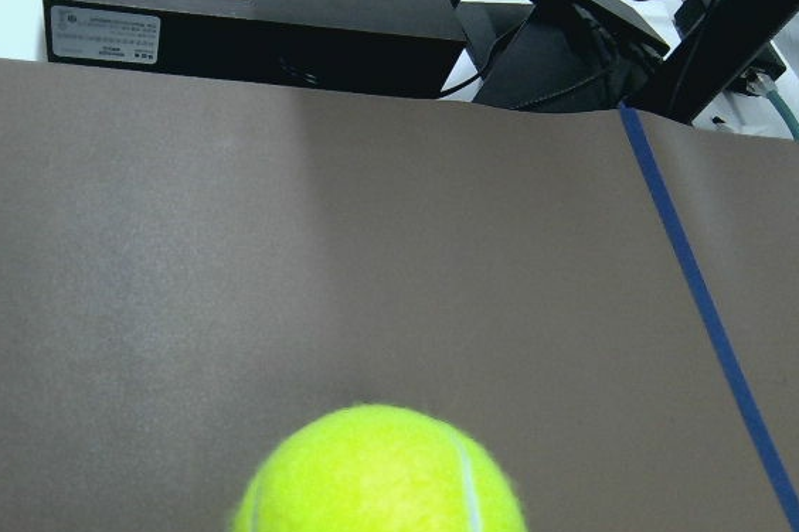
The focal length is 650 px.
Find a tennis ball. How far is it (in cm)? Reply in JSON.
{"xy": [378, 524], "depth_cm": 13.0}
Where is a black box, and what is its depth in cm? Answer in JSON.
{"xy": [343, 21], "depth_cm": 34.3}
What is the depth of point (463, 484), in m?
0.140
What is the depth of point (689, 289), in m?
0.292
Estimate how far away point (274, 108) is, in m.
0.270
